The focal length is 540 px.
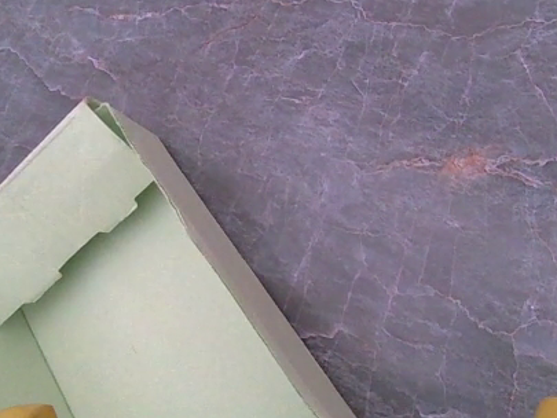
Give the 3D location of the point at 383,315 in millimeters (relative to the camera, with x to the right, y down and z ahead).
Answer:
(37, 37, 186)

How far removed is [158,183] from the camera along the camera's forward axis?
0.196 meters

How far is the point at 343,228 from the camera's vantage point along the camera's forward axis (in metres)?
0.198

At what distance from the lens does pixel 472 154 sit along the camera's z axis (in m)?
0.187

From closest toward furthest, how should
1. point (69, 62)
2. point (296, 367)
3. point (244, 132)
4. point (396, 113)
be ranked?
point (296, 367), point (396, 113), point (244, 132), point (69, 62)

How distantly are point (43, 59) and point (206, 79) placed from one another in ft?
0.326

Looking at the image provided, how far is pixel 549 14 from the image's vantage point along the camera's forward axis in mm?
188

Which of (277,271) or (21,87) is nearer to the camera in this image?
(277,271)

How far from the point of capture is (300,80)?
8.62 inches

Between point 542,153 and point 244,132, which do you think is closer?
point 542,153

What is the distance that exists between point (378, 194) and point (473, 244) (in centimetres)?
3.8

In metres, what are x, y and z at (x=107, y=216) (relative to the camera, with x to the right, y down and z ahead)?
(-0.070, 0.003, 0.222)

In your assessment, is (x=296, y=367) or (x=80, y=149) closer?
(x=296, y=367)

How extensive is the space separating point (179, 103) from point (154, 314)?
0.091 m

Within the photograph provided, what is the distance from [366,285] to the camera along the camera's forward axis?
0.190 metres

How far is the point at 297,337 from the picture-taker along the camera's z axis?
7.61 inches

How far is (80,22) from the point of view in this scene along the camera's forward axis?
0.273m

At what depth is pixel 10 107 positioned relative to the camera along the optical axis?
0.279m

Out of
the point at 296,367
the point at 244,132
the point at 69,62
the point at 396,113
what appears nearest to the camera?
the point at 296,367

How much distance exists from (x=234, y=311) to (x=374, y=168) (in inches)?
2.99

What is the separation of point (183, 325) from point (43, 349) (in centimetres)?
7.2

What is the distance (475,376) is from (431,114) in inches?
3.63

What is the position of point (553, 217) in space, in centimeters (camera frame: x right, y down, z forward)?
(9.0, 0.3, 17.2)
